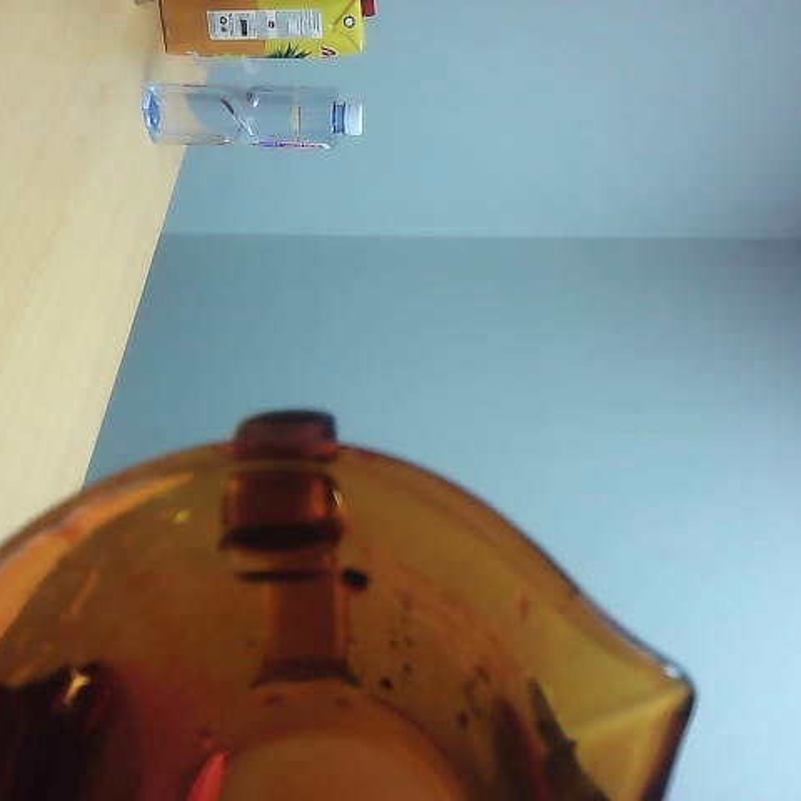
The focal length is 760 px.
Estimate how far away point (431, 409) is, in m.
2.130
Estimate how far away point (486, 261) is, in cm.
250.7
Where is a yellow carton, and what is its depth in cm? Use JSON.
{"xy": [262, 27], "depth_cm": 84.9}
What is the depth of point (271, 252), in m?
2.544
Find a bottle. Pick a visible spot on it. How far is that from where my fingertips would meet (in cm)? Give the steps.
Where the fingertips would meet: pixel (305, 693), depth ≈ 9.6 cm
Bottle: pixel (252, 112), depth ≈ 81.6 cm
Forward = object depth − fingertip depth = 81.6 − 9.6 = 72.0 cm
Right of the fingertips ≈ -12.4 cm
Down from the fingertips ≈ -34.3 cm
Total distance = √(forward² + right² + down²) = √(72.0² + (-12.4)² + (-34.3)²) = 80.7 cm
